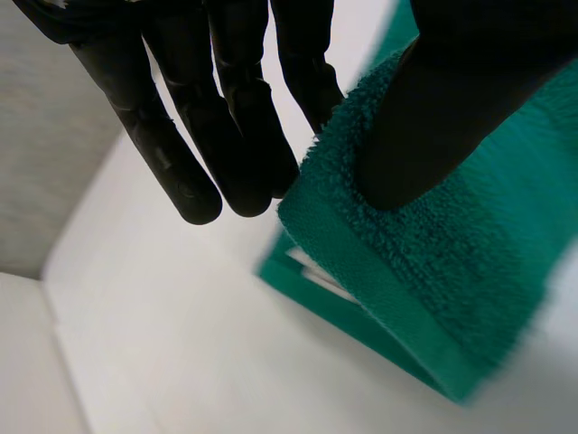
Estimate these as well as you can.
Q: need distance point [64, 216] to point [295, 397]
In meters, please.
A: Roughly 0.56 m.
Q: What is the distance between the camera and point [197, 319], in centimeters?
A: Roughly 33 cm.
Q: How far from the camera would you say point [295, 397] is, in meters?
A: Roughly 0.24 m.
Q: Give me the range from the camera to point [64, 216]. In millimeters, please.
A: Roughly 614 mm.
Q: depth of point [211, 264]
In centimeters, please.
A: Roughly 34 cm.
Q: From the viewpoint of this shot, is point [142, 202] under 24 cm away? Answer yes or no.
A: No.
